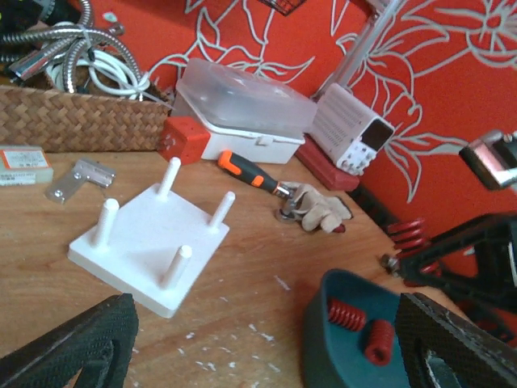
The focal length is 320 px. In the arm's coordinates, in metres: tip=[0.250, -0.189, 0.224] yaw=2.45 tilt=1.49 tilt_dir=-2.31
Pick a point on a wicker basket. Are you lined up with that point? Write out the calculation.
Wicker basket: at (73, 117)
Spot straight below the gripper: below the image
Offset right in the image ≈ -0.191 m
Offset up in the image ≈ 0.308 m
Image right, in the arm's axes = (cos(yaw), sin(yaw)) = (cos(2.45), sin(2.45)) = (-0.770, 0.638)
Image up, in the arm's axes = (-sin(yaw), cos(yaw)) = (-0.638, -0.770)
Move = offset right * image right + offset up * image up = -0.191 * (-0.770, 0.638) + 0.308 * (-0.638, -0.770) = (-0.049, -0.359) m
Goal = tip + move = (0.250, -0.189) + (-0.049, -0.359) = (0.201, -0.548) m
Distance to move = sqrt((-0.049)^2 + (-0.359)^2) = 0.362 m
Lined up (within 0.02 m)? 0.362 >= 0.02, so no
